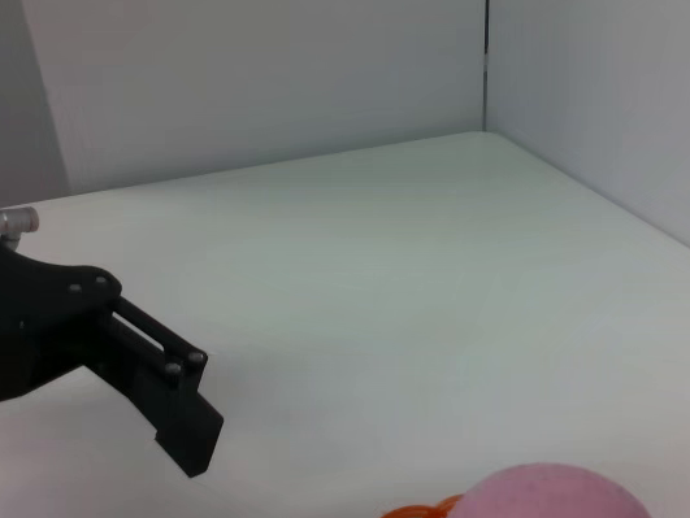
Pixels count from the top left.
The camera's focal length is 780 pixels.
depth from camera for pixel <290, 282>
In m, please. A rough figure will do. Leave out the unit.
0.53
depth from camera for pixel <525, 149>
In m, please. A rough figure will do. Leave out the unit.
0.72
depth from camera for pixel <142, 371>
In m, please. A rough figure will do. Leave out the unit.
0.24
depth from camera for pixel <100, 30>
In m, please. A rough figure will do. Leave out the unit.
0.65
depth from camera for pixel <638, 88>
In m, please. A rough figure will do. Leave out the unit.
0.54
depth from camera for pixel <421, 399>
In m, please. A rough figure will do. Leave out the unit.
0.41
